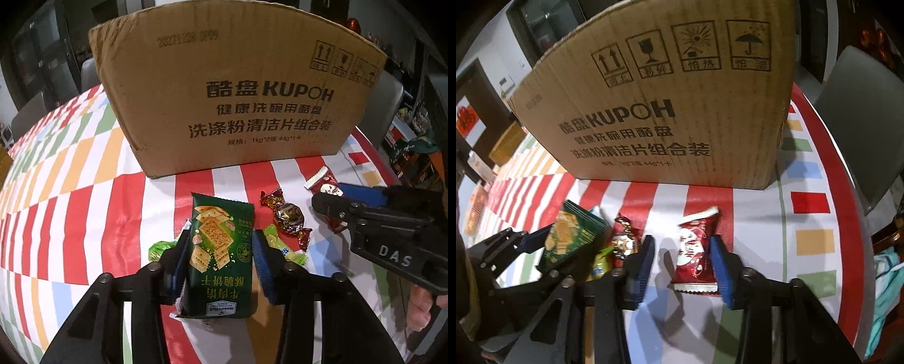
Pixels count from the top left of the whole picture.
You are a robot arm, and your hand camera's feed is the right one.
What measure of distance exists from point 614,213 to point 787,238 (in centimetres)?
16.1

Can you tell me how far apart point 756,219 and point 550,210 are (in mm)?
256

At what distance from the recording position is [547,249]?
12.2 centimetres

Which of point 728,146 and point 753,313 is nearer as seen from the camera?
point 753,313

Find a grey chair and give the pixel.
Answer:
(862,112)

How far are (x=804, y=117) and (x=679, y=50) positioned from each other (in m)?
0.214

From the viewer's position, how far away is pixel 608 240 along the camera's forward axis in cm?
14.8

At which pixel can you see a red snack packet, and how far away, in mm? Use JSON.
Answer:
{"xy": [694, 252], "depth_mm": 113}

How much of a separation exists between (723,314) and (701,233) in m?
0.064

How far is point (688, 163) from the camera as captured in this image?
0.127m

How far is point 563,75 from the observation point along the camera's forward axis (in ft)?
0.213

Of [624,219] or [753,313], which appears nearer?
[753,313]

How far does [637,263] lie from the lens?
8.8 centimetres

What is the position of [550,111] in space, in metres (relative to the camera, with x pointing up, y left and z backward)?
(0.062, 0.101, -0.093)

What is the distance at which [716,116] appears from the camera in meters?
0.083

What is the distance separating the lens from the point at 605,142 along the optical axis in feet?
0.398

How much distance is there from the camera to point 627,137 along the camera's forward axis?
112 mm

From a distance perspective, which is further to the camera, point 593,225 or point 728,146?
point 593,225

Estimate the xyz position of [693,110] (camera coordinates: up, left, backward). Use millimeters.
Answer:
(43, -5, -83)
